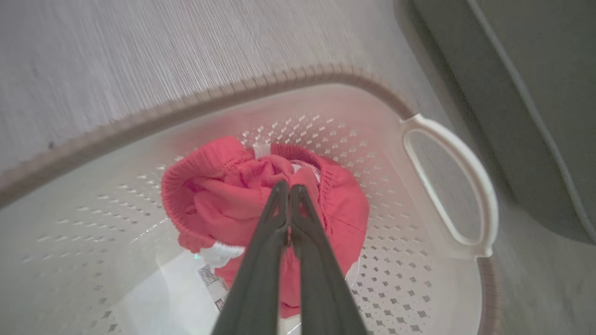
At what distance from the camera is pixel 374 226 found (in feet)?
0.75

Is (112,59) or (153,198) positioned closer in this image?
(153,198)

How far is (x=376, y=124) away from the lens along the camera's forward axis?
177 millimetres

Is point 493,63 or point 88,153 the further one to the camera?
point 493,63

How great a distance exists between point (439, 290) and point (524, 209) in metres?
0.29

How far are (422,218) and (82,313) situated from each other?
0.28 metres

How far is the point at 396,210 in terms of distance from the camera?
0.661ft

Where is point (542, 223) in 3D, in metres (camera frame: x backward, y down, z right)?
(-0.316, 0.095, 0.370)

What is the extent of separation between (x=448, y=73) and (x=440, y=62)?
0.078 ft

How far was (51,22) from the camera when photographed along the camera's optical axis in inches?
9.79

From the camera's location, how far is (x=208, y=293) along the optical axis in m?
0.23

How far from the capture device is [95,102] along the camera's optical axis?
0.813 ft

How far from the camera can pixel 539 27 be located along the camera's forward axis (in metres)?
0.25

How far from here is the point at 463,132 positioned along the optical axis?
0.38 m

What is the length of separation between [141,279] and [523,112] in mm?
500

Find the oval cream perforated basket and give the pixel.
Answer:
(186, 104)

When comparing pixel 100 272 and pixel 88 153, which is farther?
pixel 100 272

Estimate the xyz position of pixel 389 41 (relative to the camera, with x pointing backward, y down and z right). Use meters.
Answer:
(-0.399, -0.211, 0.167)
